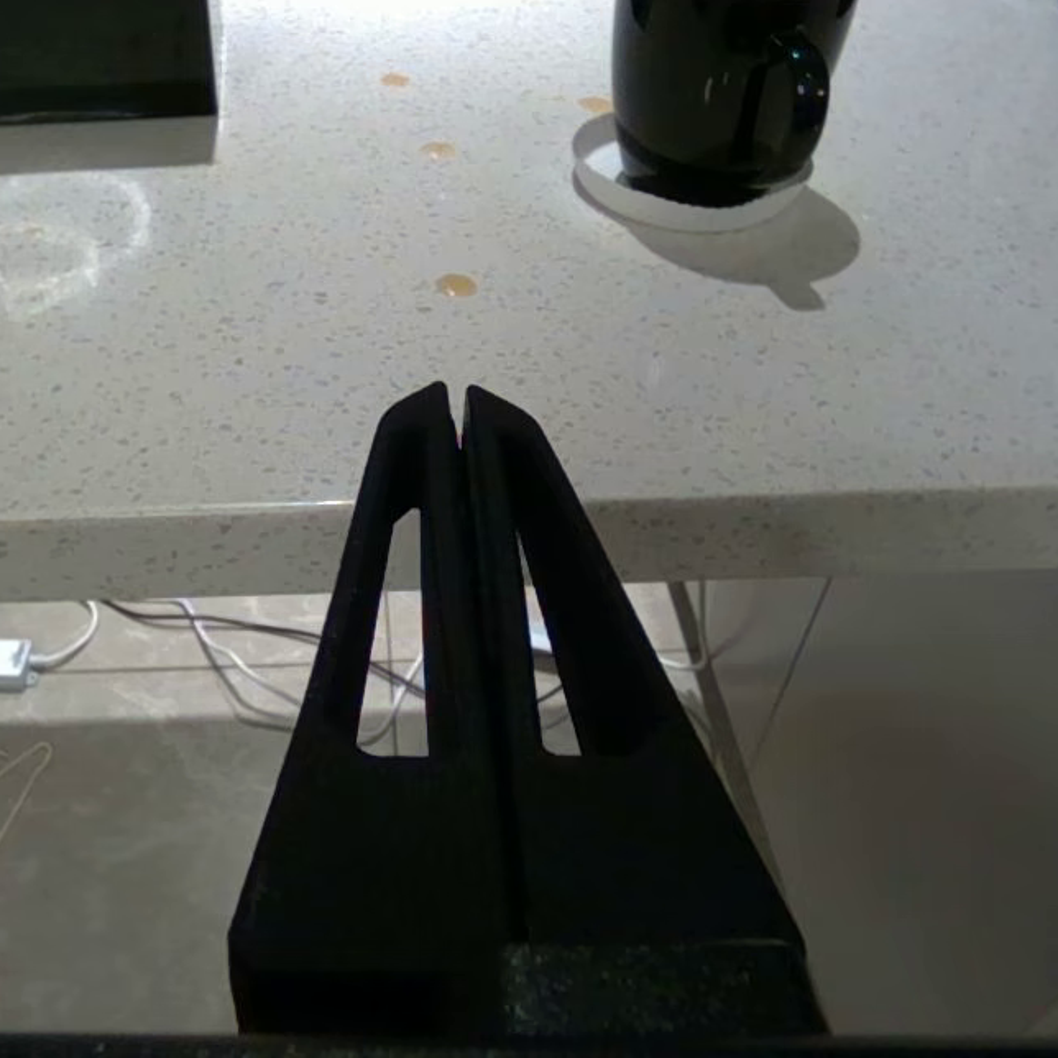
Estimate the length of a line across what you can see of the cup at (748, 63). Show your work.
Physical size ≈ 8.5 cm
Edge pixels: (613, 45), (831, 74)
Size in the image = √((831 - 613)² + (74 - 45)²) = 220 px
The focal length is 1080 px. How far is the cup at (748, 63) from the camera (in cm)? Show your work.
Depth = focal length · physical size / size in the image = 1080 · 8.5 / 220 = 41.7 cm
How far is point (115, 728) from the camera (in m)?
1.279
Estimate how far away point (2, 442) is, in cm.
35.2
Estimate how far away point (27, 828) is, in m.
1.186
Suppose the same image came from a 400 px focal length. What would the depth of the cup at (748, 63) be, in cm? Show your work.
Depth = focal length · physical size / size in the image = 400 · 8.5 / 220 = 15.5 cm
